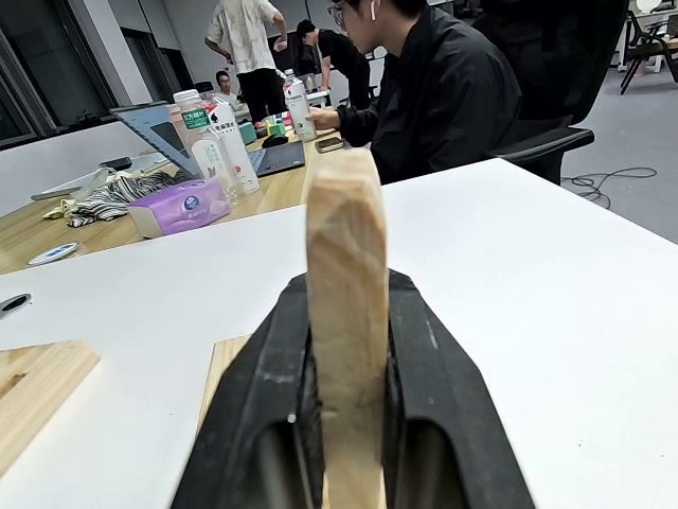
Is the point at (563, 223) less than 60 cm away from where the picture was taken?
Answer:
yes
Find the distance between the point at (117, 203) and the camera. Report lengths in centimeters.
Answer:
78 cm
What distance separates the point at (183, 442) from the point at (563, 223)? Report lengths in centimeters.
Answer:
36 cm
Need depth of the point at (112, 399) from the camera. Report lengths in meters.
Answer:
0.23 m
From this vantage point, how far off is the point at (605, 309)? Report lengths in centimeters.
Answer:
21 cm
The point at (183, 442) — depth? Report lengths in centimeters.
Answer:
19 cm
